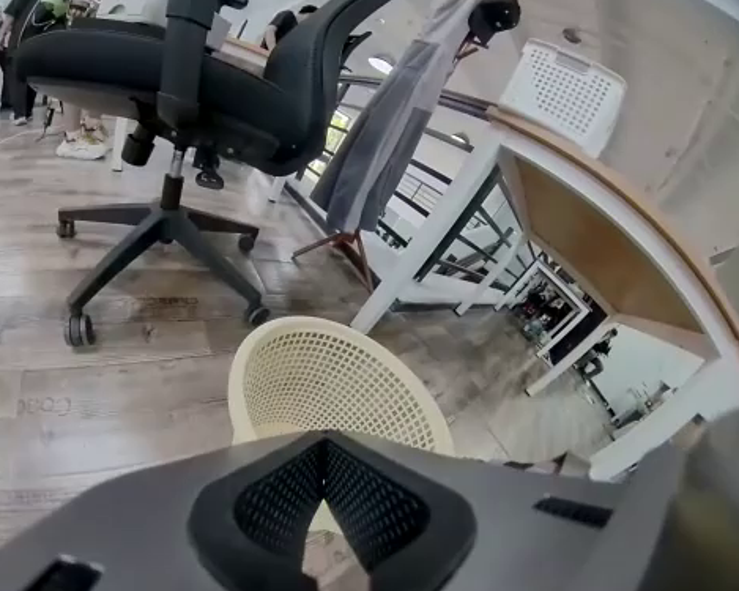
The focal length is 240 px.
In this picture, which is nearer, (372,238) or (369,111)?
(369,111)

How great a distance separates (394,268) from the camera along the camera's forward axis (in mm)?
687

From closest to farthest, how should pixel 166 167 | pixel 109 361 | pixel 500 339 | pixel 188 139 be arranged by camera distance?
1. pixel 109 361
2. pixel 188 139
3. pixel 166 167
4. pixel 500 339

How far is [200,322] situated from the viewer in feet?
1.555

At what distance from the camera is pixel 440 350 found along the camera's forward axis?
3.505ft

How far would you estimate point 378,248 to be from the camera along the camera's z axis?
1394 millimetres

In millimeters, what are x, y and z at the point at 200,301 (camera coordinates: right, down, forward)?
(-432, 10, 516)

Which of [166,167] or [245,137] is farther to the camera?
[166,167]

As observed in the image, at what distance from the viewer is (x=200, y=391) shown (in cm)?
36.0

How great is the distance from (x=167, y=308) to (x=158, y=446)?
1.085ft

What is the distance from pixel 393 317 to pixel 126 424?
0.962 metres

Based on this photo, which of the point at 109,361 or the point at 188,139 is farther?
the point at 188,139

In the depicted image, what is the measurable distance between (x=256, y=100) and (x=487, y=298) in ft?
8.554

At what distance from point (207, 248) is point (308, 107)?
390 mm

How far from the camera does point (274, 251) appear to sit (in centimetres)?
91.9

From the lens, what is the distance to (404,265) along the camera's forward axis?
0.670 meters

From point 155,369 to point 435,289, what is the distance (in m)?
1.388

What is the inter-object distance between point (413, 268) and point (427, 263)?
62.0cm

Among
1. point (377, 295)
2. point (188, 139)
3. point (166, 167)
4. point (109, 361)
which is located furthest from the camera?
point (166, 167)

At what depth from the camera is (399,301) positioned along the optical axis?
1.056 m

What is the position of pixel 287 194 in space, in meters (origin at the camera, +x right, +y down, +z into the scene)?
(-0.587, -0.768, 1.642)

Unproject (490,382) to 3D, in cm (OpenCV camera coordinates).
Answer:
(62.7, 42.3, 112.9)

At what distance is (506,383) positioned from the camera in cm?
124.4
